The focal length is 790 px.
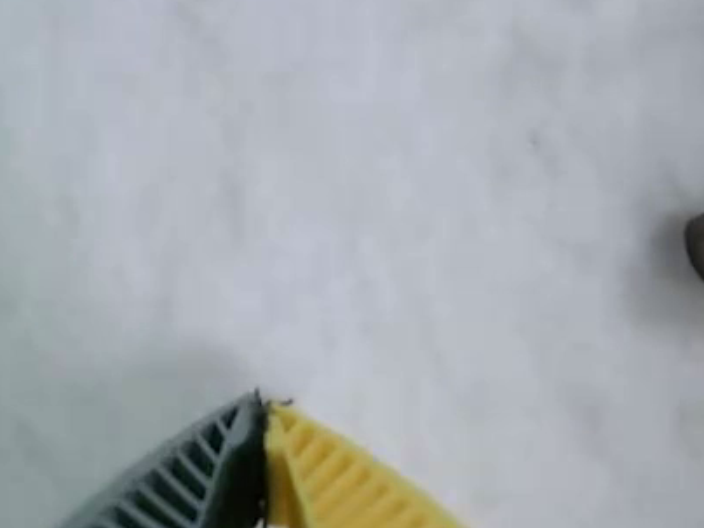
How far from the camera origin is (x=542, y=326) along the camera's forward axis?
0.432 feet

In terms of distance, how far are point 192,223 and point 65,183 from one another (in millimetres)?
23

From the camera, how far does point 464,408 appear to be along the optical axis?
130 mm

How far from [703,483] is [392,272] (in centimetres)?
6.0

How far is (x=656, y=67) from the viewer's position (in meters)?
0.137

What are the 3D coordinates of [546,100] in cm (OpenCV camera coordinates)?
(3.2, -2.7, 13.6)

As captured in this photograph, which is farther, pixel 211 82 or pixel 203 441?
pixel 211 82

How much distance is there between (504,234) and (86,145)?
0.237ft

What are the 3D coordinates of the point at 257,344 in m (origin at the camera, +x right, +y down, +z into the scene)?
(-0.016, 0.013, 0.130)

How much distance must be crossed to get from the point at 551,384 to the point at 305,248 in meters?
0.046

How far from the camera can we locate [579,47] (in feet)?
0.448

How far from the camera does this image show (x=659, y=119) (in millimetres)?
136

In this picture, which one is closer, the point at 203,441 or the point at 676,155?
the point at 203,441

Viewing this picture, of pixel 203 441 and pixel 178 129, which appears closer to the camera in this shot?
pixel 203 441

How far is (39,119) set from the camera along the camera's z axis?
133mm

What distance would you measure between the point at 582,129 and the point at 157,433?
3.42 inches

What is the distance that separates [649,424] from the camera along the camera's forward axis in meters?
0.130

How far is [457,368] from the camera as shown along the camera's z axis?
0.131 meters

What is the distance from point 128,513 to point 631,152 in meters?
0.097

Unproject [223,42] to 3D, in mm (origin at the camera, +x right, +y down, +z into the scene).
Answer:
(-22, -38, 135)

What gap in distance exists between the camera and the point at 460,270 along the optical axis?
0.434 ft
